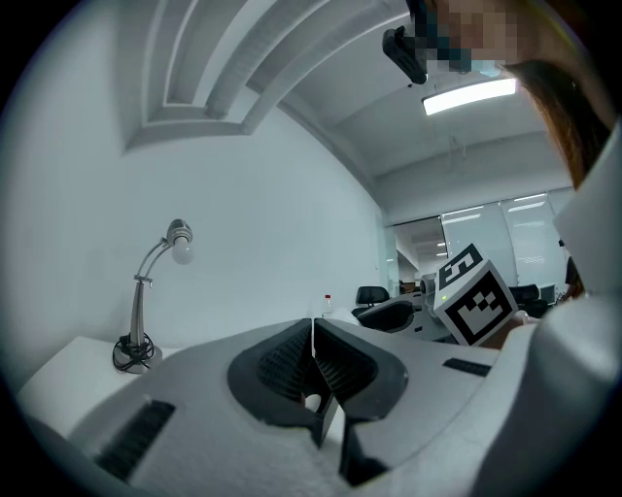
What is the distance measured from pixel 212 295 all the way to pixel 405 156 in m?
3.305

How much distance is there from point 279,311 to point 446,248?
2.606 meters

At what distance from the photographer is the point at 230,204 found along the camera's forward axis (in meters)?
0.611

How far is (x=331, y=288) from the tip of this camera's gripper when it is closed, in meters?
0.990

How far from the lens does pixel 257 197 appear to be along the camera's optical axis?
2.343 ft

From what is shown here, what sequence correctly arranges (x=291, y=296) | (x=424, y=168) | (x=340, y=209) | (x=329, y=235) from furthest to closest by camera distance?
(x=424, y=168)
(x=340, y=209)
(x=329, y=235)
(x=291, y=296)

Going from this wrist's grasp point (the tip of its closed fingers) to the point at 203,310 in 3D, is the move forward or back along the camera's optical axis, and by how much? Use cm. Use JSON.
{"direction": "forward", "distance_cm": 36.2}

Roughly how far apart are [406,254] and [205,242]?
4.214m

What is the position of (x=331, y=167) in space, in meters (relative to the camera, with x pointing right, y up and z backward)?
(0.201, 0.805, -1.346)

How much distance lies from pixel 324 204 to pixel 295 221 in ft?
1.207

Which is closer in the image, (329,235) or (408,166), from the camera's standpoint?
(329,235)

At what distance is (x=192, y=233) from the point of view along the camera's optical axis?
48.4 centimetres

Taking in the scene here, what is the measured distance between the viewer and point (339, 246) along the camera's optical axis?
1.214 m

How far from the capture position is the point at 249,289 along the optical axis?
624 mm

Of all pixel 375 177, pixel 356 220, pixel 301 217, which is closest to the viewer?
pixel 301 217

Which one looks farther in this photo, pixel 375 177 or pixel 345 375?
pixel 375 177

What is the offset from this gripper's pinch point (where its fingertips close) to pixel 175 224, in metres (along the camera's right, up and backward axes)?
(-0.309, 0.105, -0.143)

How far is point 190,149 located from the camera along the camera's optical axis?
0.478m

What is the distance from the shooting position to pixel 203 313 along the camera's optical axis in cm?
46.9

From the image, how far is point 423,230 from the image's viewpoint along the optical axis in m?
2.615

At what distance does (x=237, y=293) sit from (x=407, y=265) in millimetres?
4626

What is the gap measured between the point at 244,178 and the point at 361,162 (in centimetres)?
237.3

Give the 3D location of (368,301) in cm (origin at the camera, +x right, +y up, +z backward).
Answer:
(55.6, -52.1, -133.0)

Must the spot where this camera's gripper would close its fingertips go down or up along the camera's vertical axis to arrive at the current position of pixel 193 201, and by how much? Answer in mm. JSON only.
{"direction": "up", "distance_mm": 245}

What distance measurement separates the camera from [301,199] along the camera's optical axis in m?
0.958

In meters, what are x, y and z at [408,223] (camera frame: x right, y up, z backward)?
(1.751, 0.441, -2.356)

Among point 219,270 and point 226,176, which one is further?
point 226,176
